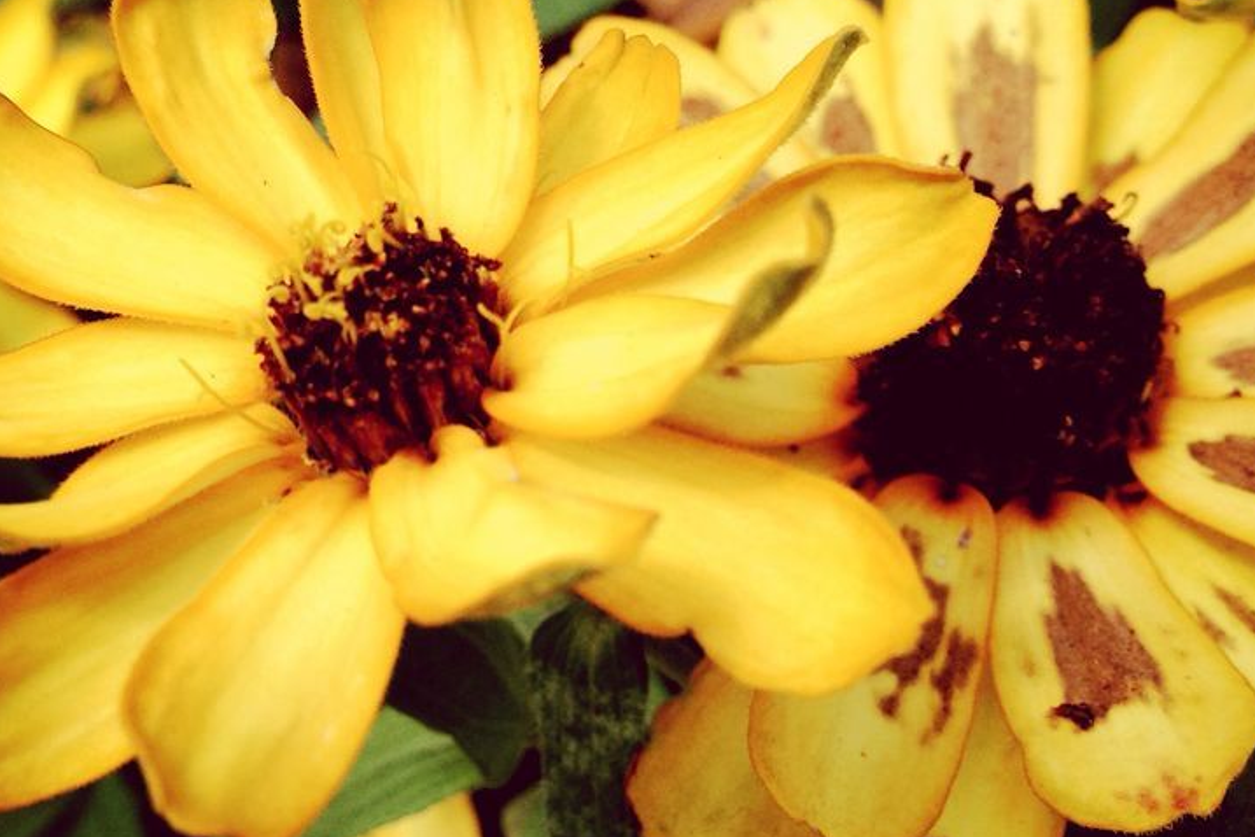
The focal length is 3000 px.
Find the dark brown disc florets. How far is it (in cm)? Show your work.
Location: (1026, 365)
Edge pixels: (883, 482), (1135, 247)
Size in the image = √((1135 − 883)² + (482 − 247)²) = 345 px
Real size ≈ 1.4 cm
Distance from the camera = focal length × real size / size in the image = 3000 × 1.4 / 345 = 12.2 cm
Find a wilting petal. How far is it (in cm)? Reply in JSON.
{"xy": [51, 384], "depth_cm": 11.4}
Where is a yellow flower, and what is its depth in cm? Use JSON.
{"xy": [387, 370], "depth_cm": 10.9}
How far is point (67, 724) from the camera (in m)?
0.106
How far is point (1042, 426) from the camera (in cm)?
12.0
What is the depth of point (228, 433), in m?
0.113
